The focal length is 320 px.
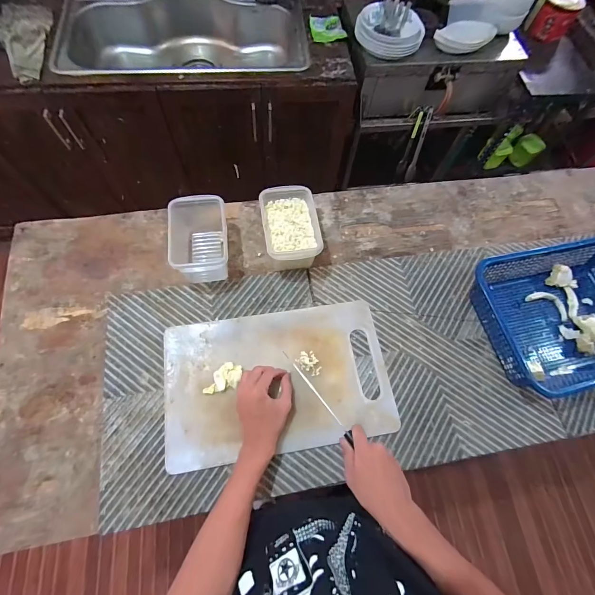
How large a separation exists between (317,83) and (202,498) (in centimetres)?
118.6

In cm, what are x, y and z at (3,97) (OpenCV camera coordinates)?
(-92.7, -63.1, 101.7)

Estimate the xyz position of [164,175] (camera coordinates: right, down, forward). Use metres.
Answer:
(-0.570, -0.523, 1.384)

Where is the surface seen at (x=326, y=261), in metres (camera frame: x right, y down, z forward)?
(0.062, -0.079, 0.698)

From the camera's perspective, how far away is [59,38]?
1083mm

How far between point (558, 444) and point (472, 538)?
59.3cm

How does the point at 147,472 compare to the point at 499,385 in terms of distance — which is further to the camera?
the point at 499,385

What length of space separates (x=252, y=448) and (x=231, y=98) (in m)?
1.108

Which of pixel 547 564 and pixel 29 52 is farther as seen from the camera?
pixel 547 564

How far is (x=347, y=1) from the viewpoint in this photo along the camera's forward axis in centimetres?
122.9

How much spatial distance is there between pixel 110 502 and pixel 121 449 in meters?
0.075

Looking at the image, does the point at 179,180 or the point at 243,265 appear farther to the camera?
the point at 179,180

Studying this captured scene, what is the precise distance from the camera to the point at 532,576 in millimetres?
1310

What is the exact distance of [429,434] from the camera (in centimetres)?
56.4

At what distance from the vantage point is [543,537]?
133.9cm

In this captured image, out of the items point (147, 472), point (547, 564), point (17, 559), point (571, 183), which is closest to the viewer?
point (147, 472)

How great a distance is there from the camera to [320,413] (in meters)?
0.566

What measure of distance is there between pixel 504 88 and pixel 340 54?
635 mm

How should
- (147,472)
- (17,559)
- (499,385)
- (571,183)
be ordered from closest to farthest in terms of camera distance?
(147,472), (499,385), (571,183), (17,559)

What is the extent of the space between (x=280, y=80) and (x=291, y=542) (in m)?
1.239

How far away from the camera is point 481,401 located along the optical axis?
59.4cm

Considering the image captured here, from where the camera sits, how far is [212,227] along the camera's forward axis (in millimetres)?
731

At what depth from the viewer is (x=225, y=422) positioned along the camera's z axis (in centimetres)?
55.4
